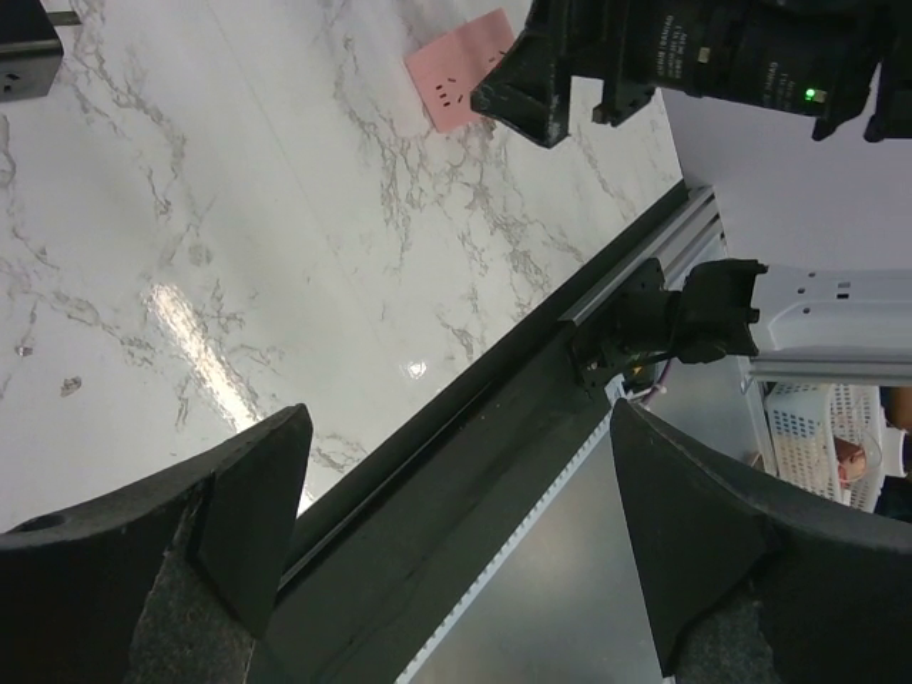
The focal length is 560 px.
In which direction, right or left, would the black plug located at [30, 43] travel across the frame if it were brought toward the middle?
Right
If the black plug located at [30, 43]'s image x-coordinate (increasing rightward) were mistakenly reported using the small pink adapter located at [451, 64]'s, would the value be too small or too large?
Too large
